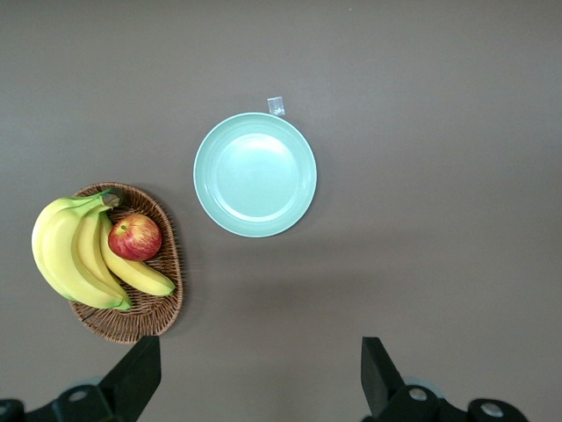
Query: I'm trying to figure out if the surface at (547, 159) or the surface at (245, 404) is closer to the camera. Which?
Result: Should be the surface at (547, 159).
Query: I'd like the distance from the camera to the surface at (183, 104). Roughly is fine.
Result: Roughly 55 cm.
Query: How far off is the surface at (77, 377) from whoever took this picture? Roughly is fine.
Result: Maybe 64 cm.
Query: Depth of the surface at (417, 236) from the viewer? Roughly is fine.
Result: Roughly 56 cm.
